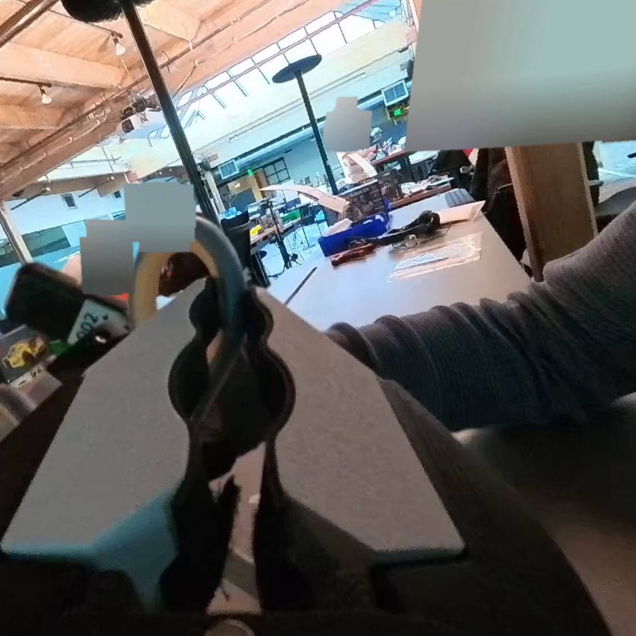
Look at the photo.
Input: From the camera, how far is the spot at (x=383, y=254)?
Output: 161.8 centimetres
Input: what depth is the spot at (x=491, y=173) at
Output: 235.2 centimetres
Input: Find the real distance, not the image one, between the spot at (x=428, y=459) and the spot at (x=383, y=254).
Output: 156.3 centimetres
Input: I'd like the distance from the camera to the spot at (x=111, y=354).
Output: 9.5 centimetres
Input: How much distance separates the camera from the spot at (x=37, y=36)?
Output: 440.1 centimetres
